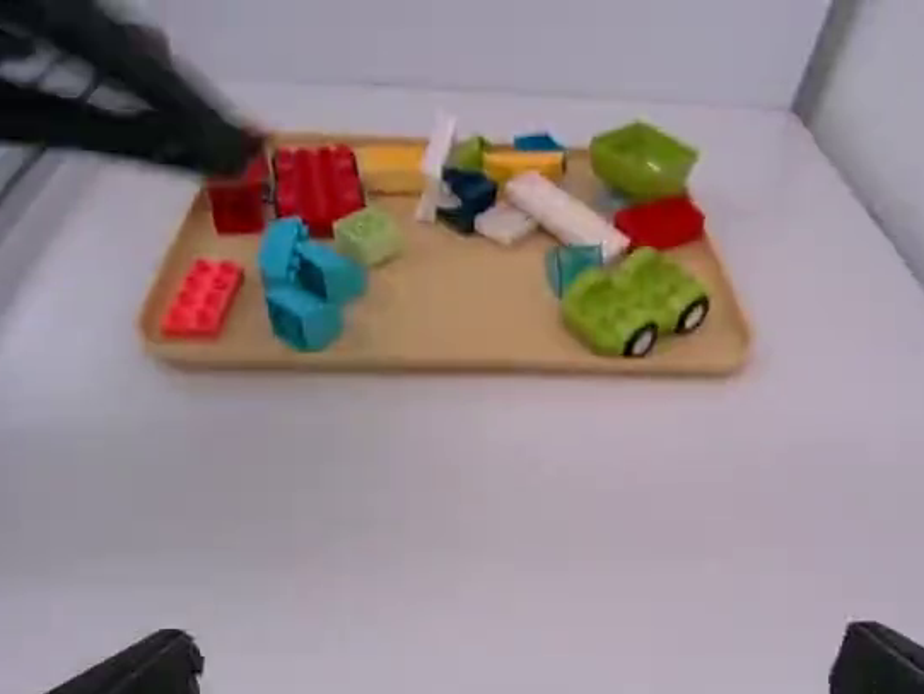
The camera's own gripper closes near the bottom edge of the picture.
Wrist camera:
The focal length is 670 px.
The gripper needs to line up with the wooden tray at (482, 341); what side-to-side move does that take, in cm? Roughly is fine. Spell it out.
left by two centimetres
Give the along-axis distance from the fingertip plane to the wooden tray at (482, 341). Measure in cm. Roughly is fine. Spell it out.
thirty-three centimetres
